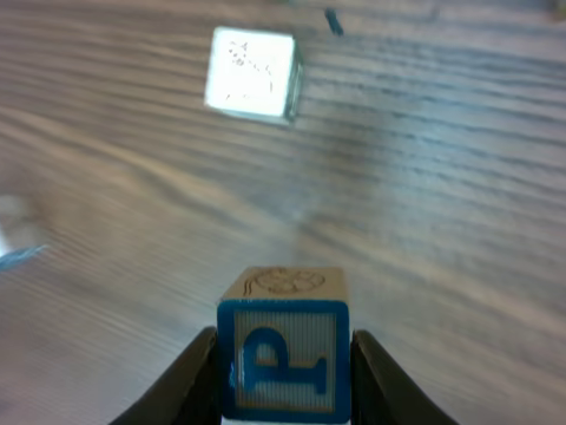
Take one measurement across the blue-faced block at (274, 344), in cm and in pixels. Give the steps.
Real size ≈ 2.9 cm
Edge pixels: (219, 344), (348, 344)
Size in the image = 348 − 219 = 129 px
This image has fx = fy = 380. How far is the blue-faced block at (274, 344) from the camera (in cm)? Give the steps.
Depth = focal length × real size / size in the image = 380 × 2.9 / 129 = 8.5 cm
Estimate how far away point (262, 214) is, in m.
0.182
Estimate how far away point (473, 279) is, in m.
0.169
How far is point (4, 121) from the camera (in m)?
0.200
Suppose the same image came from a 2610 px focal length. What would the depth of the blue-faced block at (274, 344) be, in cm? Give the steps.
Depth = focal length × real size / size in the image = 2610 × 2.9 / 129 = 58.7 cm
